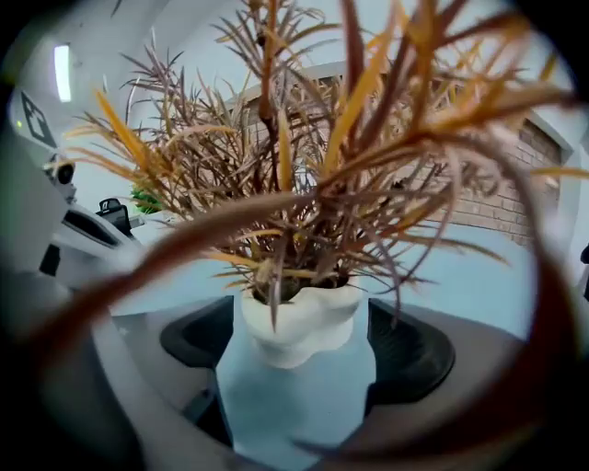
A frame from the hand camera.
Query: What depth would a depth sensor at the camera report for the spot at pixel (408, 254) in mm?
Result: 226
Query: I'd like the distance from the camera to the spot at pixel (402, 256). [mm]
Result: 224
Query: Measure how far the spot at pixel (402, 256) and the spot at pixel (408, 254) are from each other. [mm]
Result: 16
